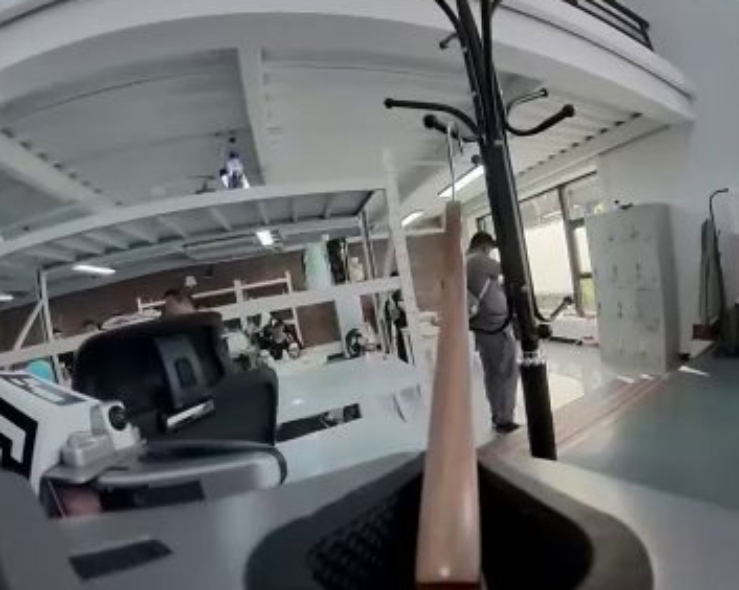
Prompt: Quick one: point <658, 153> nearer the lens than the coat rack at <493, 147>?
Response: no

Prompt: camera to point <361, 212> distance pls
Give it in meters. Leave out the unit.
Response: 1.88

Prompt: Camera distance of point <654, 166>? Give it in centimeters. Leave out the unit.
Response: 246

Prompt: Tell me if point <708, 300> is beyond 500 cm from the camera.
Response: no

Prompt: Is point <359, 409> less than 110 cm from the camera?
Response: no

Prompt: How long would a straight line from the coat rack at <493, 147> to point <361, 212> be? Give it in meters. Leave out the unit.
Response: 1.46

